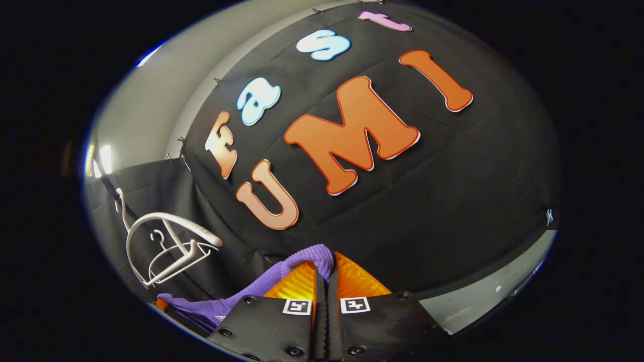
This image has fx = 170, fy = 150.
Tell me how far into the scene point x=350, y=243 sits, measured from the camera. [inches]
25.8
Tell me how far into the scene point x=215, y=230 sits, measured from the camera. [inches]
29.5
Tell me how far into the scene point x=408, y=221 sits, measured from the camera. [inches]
21.6
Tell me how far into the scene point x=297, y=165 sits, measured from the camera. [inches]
22.4
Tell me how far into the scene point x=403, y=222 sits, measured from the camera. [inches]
21.9
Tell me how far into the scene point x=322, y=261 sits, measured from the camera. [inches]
4.4
